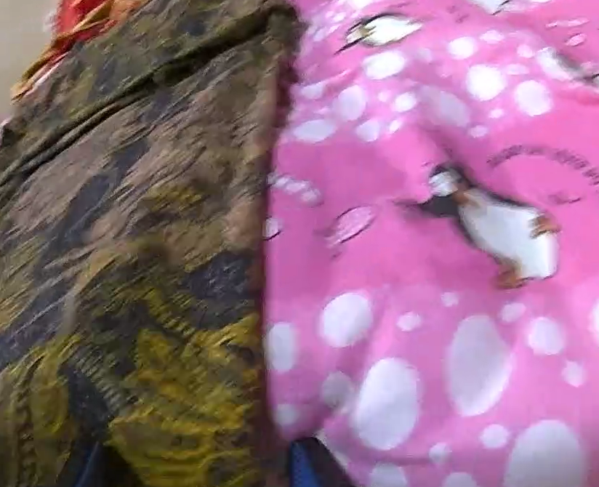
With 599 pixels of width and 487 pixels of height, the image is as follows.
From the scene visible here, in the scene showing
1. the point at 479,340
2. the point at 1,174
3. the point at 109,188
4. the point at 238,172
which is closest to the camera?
the point at 479,340

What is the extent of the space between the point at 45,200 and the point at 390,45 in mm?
233

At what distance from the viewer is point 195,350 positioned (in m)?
0.108

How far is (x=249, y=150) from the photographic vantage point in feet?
0.530

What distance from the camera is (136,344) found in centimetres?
11.0

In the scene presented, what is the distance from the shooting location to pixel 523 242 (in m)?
0.112

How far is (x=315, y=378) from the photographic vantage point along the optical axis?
0.101 meters

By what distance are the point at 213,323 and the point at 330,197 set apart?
0.056m

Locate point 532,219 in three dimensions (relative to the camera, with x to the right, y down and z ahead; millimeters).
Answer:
(67, -10, 116)

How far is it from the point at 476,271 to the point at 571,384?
3.9cm

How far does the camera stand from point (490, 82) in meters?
0.157

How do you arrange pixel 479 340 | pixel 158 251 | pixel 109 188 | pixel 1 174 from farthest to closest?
1. pixel 1 174
2. pixel 109 188
3. pixel 158 251
4. pixel 479 340

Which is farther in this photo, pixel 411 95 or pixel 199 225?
pixel 411 95

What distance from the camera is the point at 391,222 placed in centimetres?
12.7

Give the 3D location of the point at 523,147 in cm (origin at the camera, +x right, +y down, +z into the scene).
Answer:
(7.5, -3.5, 13.4)

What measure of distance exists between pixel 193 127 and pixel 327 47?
0.100m

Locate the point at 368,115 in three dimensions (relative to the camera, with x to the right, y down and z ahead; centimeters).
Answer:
(2.8, -5.0, 16.8)

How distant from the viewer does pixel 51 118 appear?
0.438 meters

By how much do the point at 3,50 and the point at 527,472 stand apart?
189.3cm

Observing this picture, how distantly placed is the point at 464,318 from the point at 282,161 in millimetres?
90

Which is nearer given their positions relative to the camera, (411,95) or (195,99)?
(411,95)

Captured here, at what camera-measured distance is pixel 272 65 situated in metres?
0.220

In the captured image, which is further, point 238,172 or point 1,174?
point 1,174
